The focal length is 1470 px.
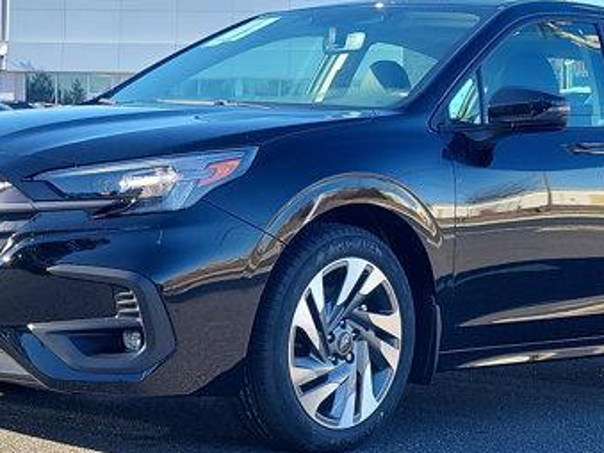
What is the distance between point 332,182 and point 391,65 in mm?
996

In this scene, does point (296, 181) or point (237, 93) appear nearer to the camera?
point (296, 181)

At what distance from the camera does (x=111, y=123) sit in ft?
16.4

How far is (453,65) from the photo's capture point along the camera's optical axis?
5.57m

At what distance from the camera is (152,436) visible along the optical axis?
204 inches

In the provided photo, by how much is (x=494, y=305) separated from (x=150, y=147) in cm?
152

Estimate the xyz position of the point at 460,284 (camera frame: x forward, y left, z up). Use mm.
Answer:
(5302, -572, -209)

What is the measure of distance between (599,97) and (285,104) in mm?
1410

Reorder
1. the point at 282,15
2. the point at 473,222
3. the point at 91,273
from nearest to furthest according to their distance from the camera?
the point at 91,273
the point at 473,222
the point at 282,15

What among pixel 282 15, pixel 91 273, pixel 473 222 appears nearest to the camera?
pixel 91 273

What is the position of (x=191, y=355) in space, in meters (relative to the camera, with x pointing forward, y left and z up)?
(4.58, 0.34, -0.40)

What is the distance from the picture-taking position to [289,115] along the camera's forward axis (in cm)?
524

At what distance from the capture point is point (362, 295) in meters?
5.03

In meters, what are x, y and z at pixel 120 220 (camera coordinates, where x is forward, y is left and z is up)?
(4.53, 0.56, 0.02)

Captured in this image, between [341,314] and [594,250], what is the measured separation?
1314 mm

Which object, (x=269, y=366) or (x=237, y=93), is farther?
(x=237, y=93)

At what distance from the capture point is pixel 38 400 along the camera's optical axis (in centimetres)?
571

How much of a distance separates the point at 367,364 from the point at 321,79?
130 centimetres

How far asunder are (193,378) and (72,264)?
0.52 metres

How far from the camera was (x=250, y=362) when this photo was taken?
4736mm

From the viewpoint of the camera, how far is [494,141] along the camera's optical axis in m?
5.46

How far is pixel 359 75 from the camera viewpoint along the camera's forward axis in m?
5.74

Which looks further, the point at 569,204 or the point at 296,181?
the point at 569,204
